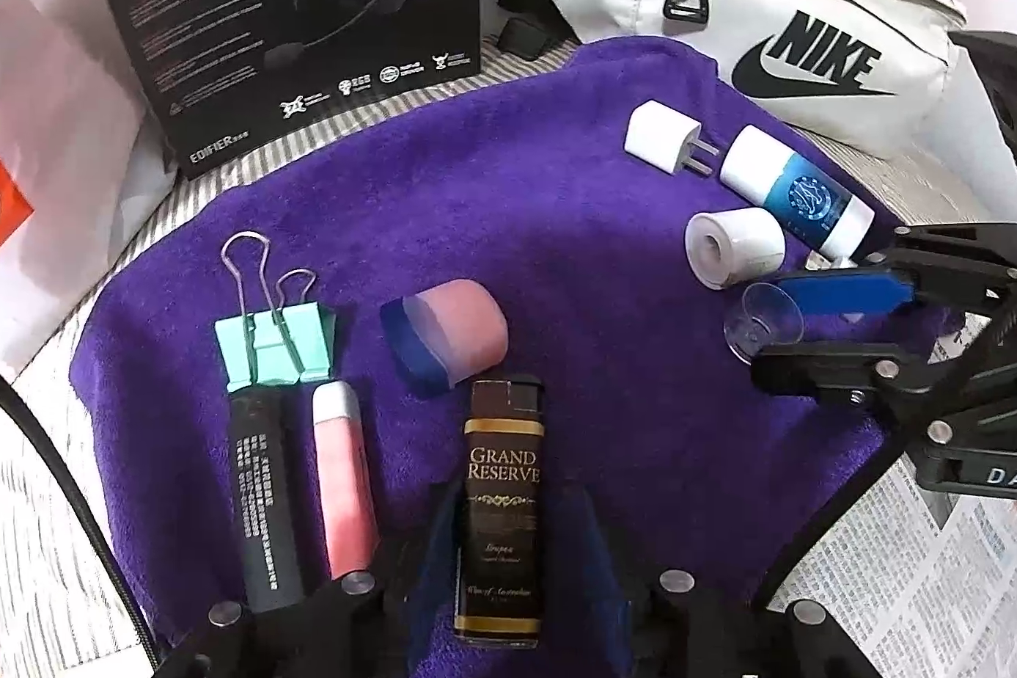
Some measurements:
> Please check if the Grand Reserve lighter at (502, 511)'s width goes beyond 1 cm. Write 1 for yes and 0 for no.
1
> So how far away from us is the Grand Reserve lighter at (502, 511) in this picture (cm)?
~11.7 cm
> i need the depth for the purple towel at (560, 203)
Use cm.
~18.3 cm
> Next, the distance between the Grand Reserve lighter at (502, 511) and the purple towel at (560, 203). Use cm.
~13.2 cm
